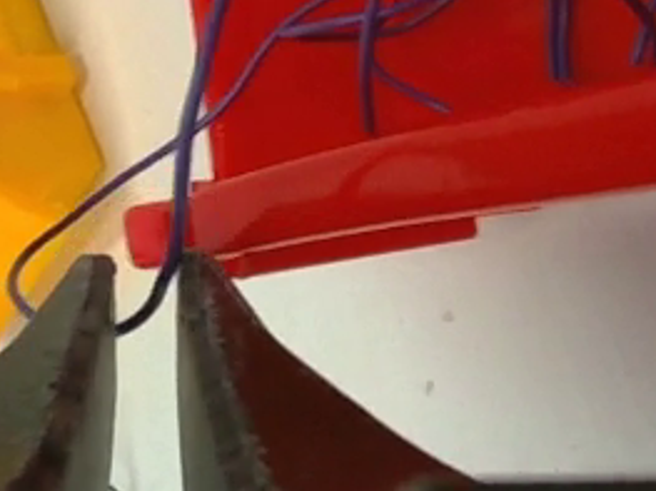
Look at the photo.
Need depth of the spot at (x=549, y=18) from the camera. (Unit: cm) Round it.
20 cm.
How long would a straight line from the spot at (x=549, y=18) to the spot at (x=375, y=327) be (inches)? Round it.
3 in or so.
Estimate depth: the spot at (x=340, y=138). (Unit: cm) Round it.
22 cm from the camera.
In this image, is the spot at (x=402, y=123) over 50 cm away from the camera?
nope
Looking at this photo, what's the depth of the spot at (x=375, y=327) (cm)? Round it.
Close to 25 cm.
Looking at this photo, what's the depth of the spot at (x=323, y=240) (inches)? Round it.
Roughly 6 in from the viewpoint.
